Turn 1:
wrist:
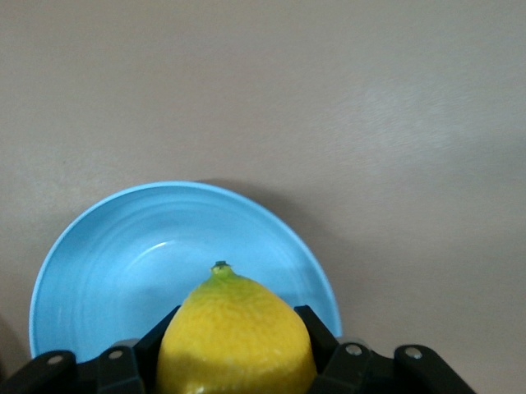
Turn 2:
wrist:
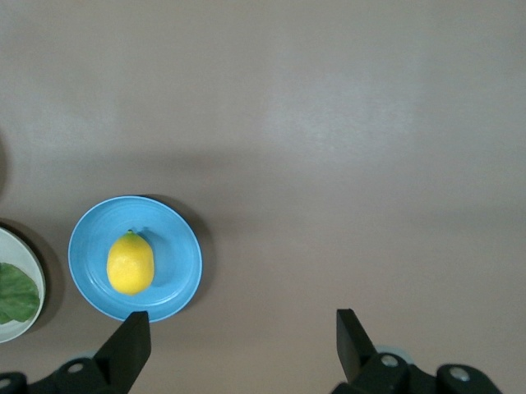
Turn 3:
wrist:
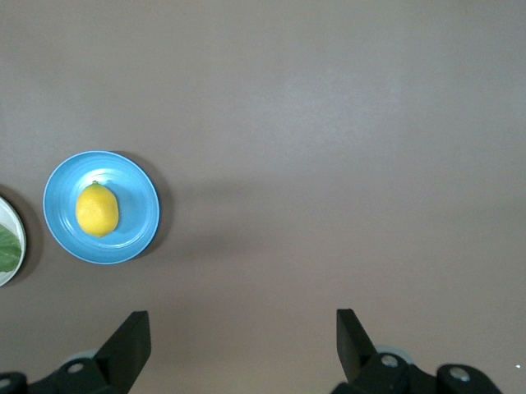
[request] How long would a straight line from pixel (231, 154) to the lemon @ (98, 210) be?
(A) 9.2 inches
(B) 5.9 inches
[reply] A
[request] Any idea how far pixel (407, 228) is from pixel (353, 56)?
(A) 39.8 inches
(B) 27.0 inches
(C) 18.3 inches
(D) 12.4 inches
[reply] D
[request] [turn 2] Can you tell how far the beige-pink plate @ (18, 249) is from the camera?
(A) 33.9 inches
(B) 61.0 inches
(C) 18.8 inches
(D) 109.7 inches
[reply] C
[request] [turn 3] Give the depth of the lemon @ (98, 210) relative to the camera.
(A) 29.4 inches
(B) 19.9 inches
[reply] B
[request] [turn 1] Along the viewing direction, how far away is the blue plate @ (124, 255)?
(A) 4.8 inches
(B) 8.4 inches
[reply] B
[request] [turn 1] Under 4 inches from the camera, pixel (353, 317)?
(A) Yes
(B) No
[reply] B
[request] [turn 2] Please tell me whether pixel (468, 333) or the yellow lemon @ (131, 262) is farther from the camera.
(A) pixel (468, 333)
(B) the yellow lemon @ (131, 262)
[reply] A
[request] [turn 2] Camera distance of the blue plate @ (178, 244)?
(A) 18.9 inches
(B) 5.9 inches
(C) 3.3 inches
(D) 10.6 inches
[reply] A
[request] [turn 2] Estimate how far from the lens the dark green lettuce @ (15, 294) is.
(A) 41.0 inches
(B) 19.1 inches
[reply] B
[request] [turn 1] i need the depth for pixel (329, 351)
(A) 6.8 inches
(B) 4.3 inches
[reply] B
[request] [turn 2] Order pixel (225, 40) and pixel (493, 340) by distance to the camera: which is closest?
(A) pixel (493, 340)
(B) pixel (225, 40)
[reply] B
